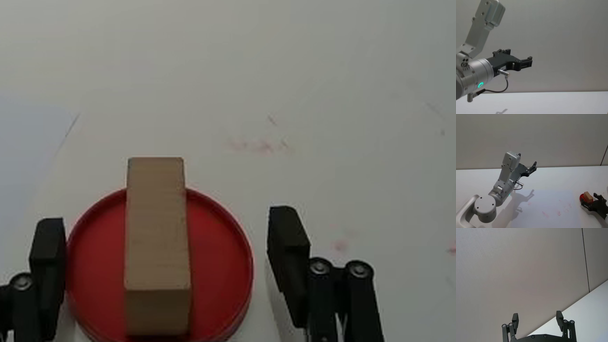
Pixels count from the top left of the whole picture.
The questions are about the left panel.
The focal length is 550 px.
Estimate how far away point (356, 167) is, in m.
0.228
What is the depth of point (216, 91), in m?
0.262
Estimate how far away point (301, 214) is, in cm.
21.0
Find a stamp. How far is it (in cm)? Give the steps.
Location: (154, 237)
Edges: (157, 157), (157, 335)
Size in the image = 335 - 157 = 178 px
Real size ≈ 5.3 cm
Distance = focal length · real size / size in the image = 550 · 5.3 / 178 = 16.4 cm
